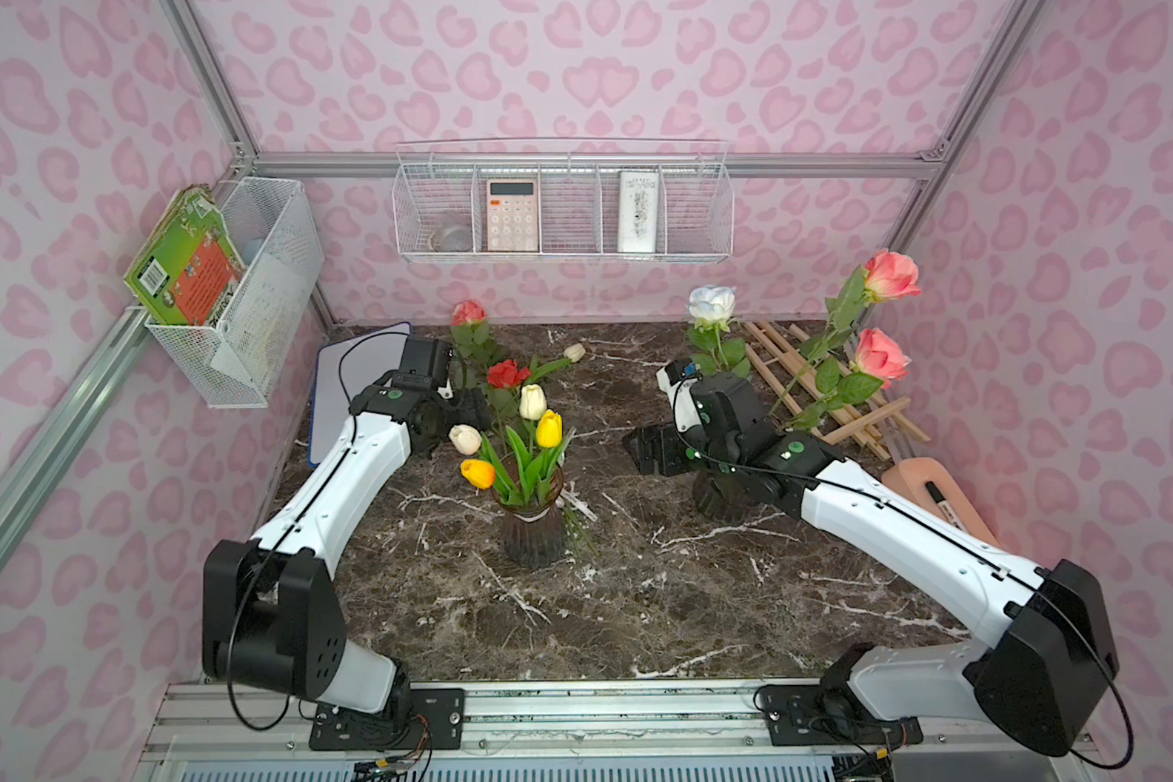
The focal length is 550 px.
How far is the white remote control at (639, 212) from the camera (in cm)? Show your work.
Actual span ≈ 13.5 cm
Endpoints: (639, 171), (639, 253)
Apparent span = 253 - 171 = 82 px
Distance = focal length · actual span / apparent span = 550 · 13.5 / 82 = 90.5 cm
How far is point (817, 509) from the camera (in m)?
0.537
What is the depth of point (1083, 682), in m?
0.426
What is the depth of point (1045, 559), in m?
0.810
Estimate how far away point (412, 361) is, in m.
0.677
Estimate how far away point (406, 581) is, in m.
0.873
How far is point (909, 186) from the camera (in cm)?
103.0
